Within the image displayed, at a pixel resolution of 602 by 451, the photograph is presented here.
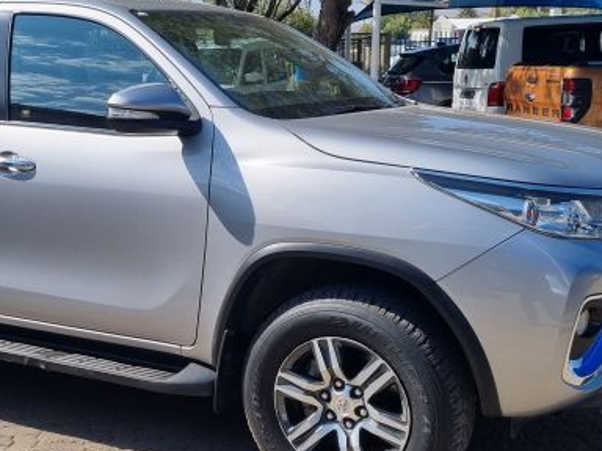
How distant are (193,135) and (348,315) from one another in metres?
0.90

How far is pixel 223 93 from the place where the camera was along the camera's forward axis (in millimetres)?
3754

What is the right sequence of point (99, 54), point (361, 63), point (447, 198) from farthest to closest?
point (361, 63) > point (99, 54) > point (447, 198)

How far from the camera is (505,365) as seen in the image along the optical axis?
10.7 feet

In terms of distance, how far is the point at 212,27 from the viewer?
14.2ft

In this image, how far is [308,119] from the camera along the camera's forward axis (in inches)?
150

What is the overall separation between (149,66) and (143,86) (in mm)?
357

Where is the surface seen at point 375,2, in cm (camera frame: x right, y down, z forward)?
(124, -378, 1696)

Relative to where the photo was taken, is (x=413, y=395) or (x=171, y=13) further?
(x=171, y=13)

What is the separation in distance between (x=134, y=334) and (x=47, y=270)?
1.55 ft

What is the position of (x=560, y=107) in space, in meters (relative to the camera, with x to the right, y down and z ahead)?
(2.40, -1.10, 9.47)

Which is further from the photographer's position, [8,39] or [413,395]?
[8,39]

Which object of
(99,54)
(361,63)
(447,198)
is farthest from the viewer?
(361,63)

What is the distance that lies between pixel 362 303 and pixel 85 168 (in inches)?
49.0

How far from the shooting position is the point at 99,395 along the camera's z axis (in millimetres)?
4812

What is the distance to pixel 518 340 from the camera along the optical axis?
3.21m

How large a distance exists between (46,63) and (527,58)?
9129mm

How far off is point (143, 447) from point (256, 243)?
1262 mm

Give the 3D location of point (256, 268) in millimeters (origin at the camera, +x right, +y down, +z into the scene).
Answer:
(-161, 155, 3511)

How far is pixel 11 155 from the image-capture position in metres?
3.97

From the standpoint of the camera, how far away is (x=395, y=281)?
11.4ft

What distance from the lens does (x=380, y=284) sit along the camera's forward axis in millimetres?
3506

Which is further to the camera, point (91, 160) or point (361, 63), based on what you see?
point (361, 63)
